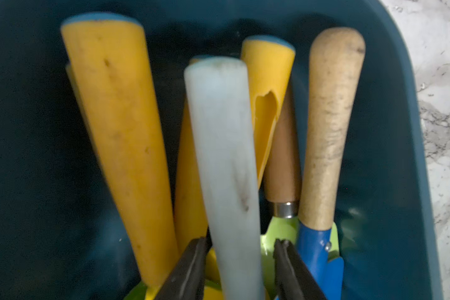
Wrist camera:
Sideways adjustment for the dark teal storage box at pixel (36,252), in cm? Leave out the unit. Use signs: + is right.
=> -8
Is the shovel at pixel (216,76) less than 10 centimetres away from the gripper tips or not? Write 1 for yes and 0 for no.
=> 1
